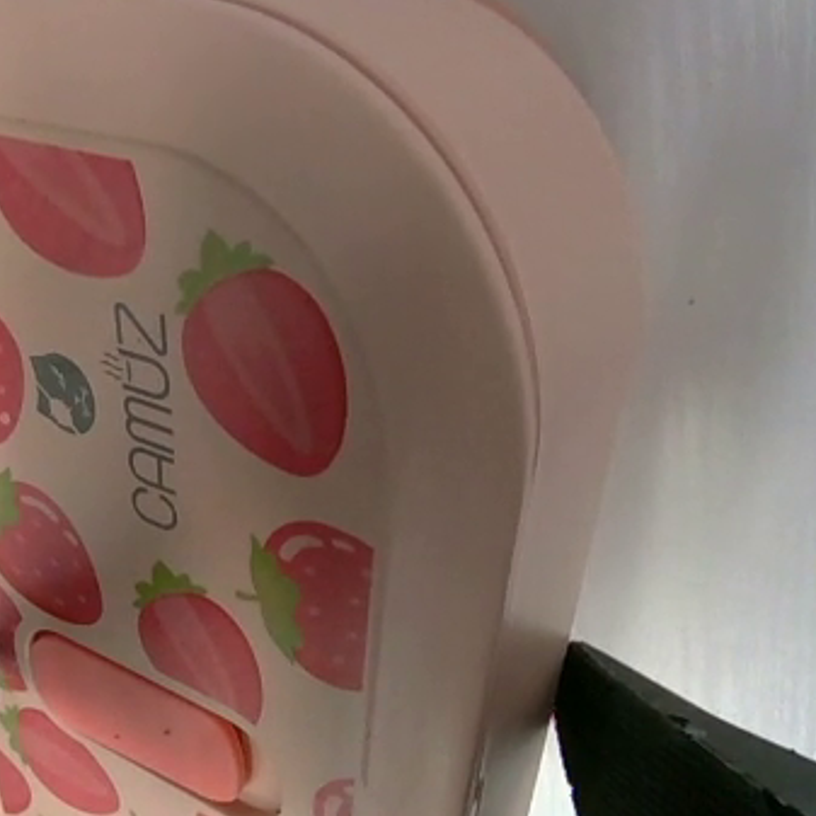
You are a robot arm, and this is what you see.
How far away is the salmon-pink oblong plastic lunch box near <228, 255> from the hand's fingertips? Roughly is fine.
The salmon-pink oblong plastic lunch box near <228, 255> lies roughly 7 centimeters from the fingertips.
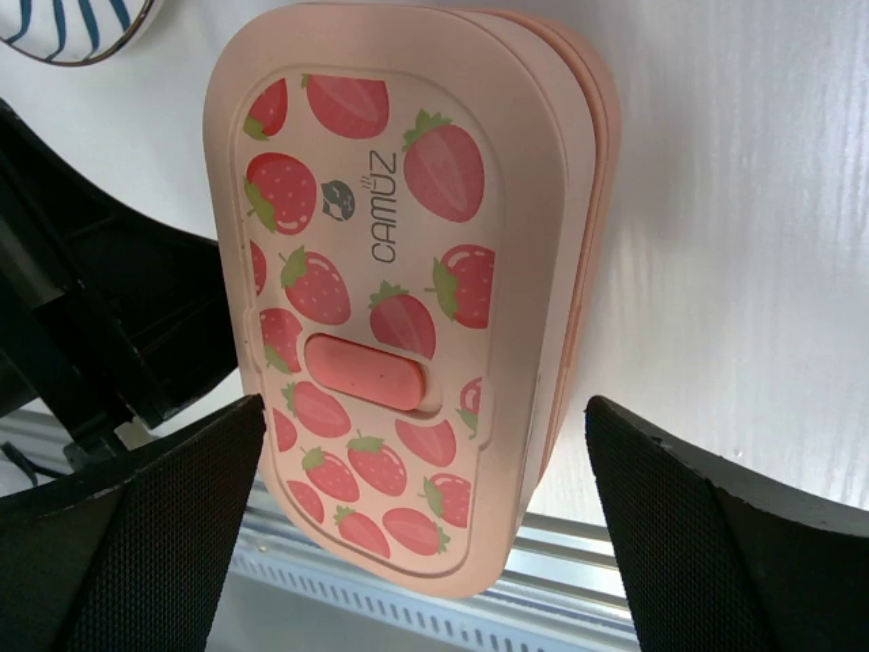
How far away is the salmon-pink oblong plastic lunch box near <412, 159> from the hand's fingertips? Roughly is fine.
The salmon-pink oblong plastic lunch box near <412, 159> lies roughly 7 centimeters from the fingertips.
